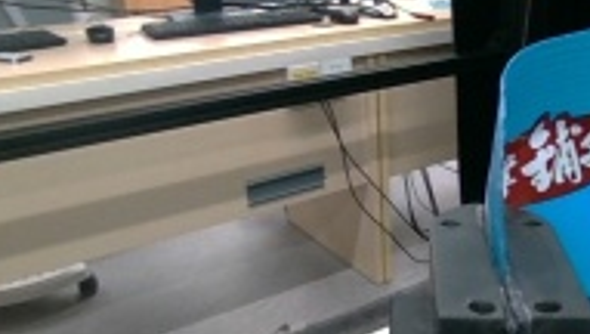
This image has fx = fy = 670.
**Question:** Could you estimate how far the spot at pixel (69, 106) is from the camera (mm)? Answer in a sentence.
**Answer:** The spot at pixel (69, 106) appears at a camera distance of 1406 millimeters.

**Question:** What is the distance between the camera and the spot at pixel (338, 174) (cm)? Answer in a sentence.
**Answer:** The depth of the spot at pixel (338, 174) is 180.6 centimeters.

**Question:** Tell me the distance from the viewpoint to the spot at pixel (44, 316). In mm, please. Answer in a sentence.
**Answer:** Seen from the camera, the spot at pixel (44, 316) lies at a depth of 1970 millimeters.

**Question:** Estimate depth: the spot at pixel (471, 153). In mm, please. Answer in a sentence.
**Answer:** The distance from the camera to the spot at pixel (471, 153) is 1623 millimeters.

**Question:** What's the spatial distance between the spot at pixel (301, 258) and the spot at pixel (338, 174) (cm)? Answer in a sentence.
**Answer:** The distance from the spot at pixel (301, 258) to the spot at pixel (338, 174) is 45.9 centimeters.

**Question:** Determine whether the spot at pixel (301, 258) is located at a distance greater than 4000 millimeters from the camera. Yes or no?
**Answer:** no

